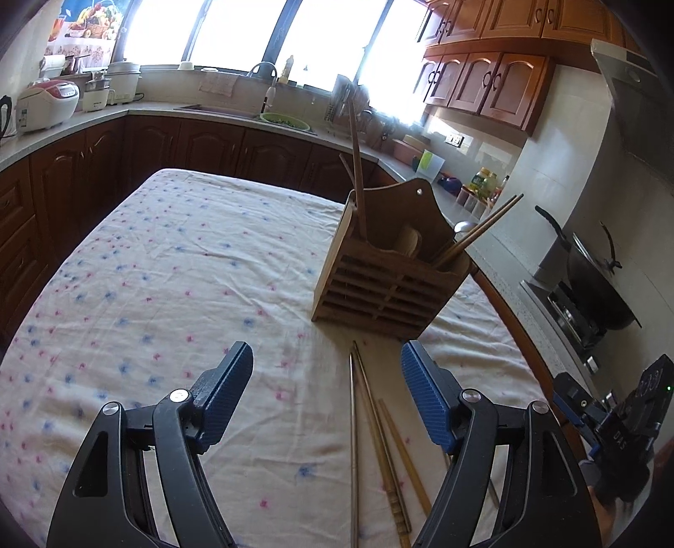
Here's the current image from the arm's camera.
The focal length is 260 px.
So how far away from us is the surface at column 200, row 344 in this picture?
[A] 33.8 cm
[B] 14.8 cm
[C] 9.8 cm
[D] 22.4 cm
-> [D] 22.4 cm
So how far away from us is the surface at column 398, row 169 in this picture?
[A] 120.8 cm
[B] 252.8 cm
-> [A] 120.8 cm
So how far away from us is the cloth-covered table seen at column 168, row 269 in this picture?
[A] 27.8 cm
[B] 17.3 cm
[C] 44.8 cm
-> [A] 27.8 cm
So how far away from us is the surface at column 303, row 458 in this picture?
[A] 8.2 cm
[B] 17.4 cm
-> [B] 17.4 cm
